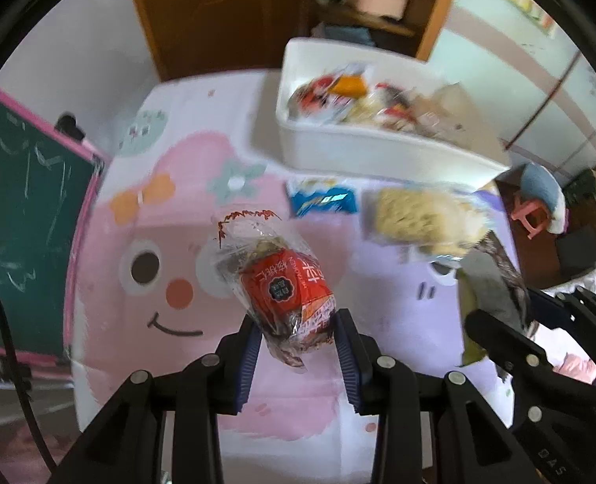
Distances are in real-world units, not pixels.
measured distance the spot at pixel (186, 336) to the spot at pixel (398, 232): 24.4 cm.
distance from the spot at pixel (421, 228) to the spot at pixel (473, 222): 9.9 cm.
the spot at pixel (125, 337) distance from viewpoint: 21.3 cm.
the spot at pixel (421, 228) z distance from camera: 22.9 cm.
